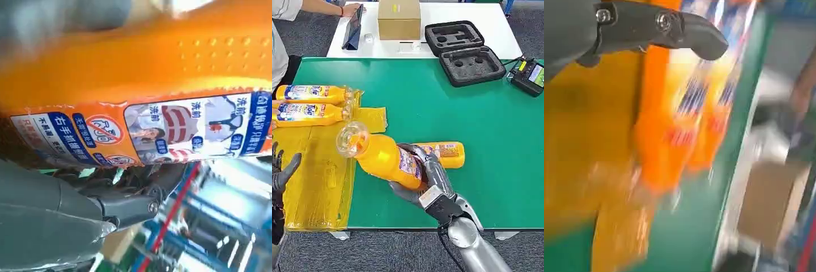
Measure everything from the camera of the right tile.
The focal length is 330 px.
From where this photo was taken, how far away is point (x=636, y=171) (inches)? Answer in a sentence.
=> That's 17.7 inches.
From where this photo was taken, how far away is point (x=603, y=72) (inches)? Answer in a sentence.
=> That's 13.8 inches.
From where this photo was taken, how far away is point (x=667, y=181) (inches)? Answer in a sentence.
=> That's 16.6 inches.
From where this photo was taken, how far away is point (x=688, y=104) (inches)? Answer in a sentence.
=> That's 15.9 inches.
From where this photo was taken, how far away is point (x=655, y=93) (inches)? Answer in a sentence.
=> That's 14.6 inches.
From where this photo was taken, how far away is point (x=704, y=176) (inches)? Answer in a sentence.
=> That's 26.0 inches.
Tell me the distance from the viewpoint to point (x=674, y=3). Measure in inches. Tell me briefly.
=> 14.2 inches, roughly.
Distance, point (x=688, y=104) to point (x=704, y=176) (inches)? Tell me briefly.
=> About 11.2 inches, straight-line.
